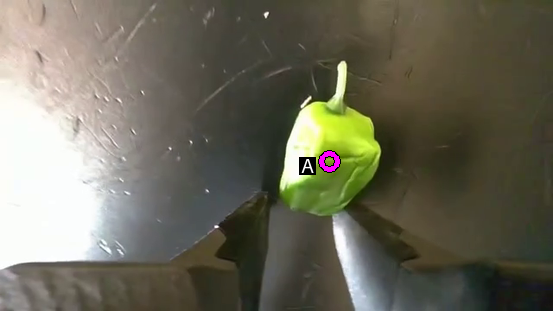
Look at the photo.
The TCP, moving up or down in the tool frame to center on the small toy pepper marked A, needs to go 2.7 centimetres up.
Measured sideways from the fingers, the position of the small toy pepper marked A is 0.4 centimetres right.
